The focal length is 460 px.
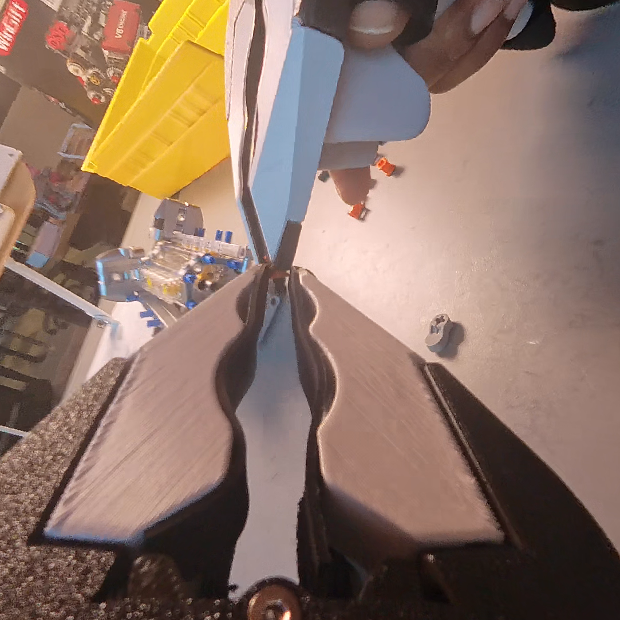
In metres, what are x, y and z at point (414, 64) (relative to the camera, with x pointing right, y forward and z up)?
(0.038, 0.177, 0.091)

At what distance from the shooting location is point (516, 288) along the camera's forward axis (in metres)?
0.19

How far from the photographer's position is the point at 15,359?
4.40m

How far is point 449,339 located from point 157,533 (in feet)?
0.52

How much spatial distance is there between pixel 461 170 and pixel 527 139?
0.03 meters

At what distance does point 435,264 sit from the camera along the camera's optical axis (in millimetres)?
221

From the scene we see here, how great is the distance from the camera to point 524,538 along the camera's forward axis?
0.07 metres

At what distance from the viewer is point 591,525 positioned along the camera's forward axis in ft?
0.22

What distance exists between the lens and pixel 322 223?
0.30 meters

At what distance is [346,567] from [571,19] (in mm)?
259

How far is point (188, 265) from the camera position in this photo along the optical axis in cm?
26.9

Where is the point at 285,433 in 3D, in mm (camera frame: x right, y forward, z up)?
(-14, 249, -68)

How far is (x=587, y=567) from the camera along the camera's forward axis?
0.06m

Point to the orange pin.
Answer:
(276,273)
